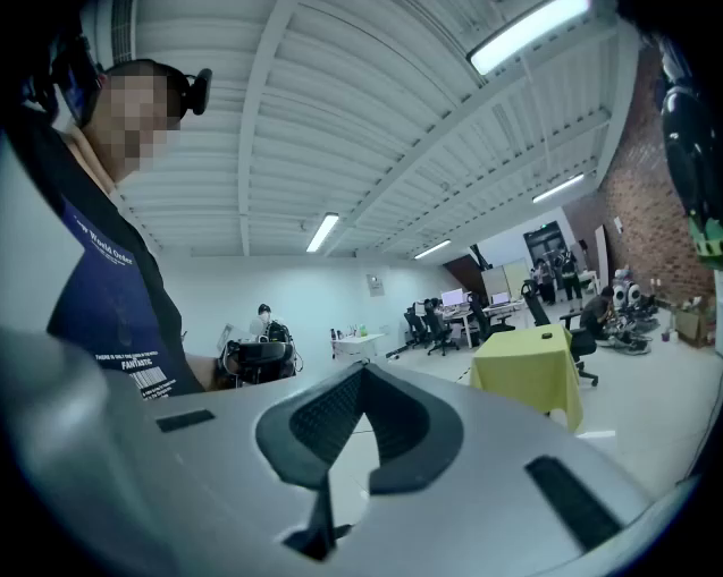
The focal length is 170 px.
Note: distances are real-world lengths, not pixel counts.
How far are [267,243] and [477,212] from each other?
5011 millimetres

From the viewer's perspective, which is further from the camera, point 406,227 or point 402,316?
point 402,316

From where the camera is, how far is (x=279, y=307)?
3419mm

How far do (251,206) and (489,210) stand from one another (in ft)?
16.936

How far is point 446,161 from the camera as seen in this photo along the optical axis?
76.63 inches

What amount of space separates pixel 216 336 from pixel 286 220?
2.602 meters

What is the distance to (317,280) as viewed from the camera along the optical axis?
13.021 ft

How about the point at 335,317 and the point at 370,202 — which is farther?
the point at 335,317

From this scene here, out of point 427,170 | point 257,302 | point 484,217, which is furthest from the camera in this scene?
point 484,217

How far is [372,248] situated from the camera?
4.923 meters

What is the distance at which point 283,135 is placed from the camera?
1.279m

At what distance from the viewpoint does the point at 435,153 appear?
1.800 m

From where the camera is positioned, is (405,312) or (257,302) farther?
(405,312)

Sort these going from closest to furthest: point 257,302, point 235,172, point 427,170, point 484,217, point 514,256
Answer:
point 235,172, point 427,170, point 257,302, point 484,217, point 514,256

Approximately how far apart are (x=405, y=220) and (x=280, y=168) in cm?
274.2

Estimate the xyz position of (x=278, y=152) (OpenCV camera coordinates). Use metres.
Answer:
(-0.915, -1.493, 1.464)

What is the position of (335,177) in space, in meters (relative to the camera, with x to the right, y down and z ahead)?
(-0.353, -1.503, 2.050)

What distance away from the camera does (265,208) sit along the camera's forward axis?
2.306 metres

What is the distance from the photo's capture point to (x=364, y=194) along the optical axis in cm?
251.2

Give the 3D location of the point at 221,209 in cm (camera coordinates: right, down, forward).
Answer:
(-210.3, -117.7, 200.2)

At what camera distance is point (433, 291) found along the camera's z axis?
6021 mm

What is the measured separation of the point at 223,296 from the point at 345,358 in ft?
9.423

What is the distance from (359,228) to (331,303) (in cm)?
182.4
